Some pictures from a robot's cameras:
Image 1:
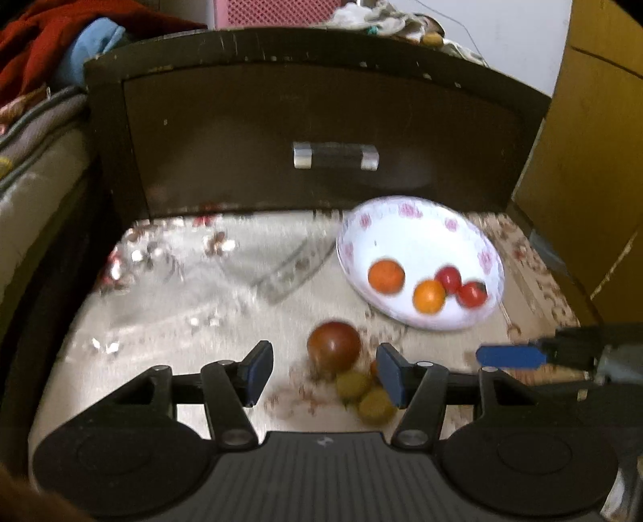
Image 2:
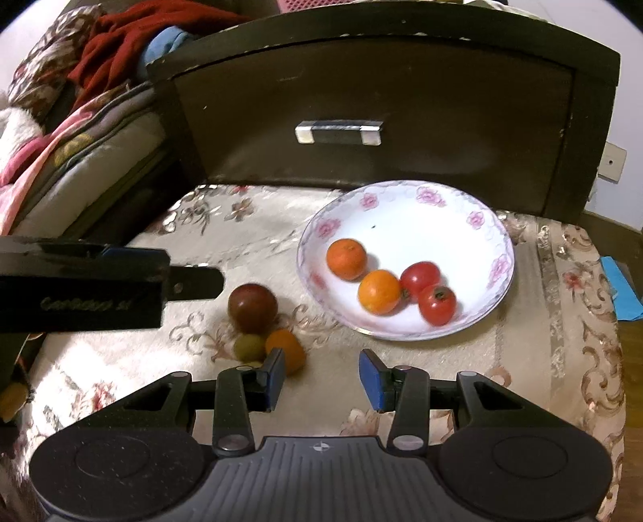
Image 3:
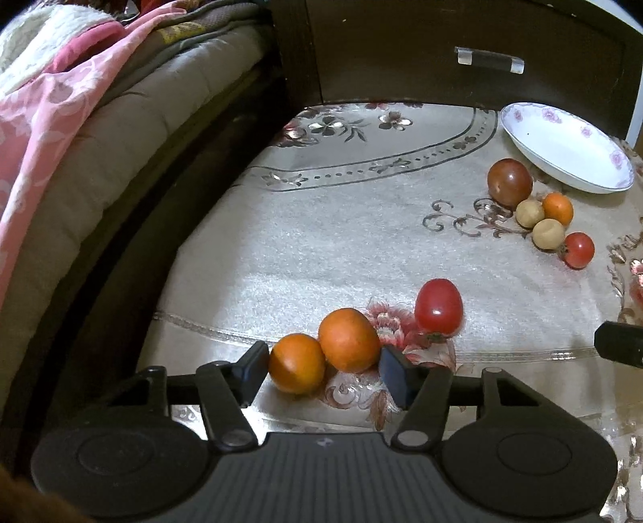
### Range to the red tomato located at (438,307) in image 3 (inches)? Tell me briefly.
About 6.2 in.

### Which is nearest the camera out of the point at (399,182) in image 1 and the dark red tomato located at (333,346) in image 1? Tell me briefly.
The dark red tomato located at (333,346) in image 1 is closest.

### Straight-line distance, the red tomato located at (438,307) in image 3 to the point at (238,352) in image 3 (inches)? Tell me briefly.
Somewhere around 4.8 in.

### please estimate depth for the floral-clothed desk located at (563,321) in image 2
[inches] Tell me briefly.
7.4 in, roughly.

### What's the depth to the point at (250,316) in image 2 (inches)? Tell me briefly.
I'd say 8.8 in.

